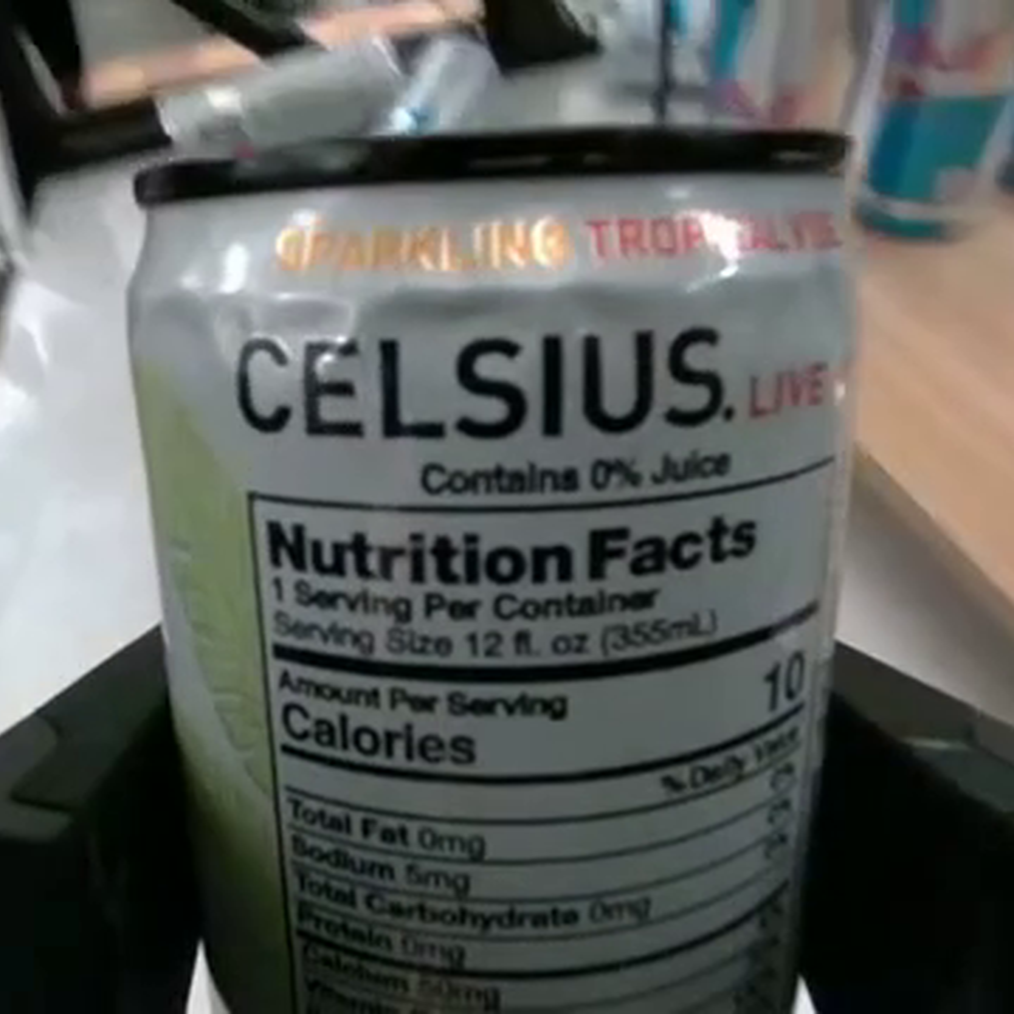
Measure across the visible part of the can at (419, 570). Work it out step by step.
Physical span ≈ 5.0 cm
Edge pixels: (161, 570), (835, 570)
Span in pixels = 835 − 161 = 674 px
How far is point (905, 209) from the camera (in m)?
0.37
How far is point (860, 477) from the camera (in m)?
0.33
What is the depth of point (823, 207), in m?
0.06
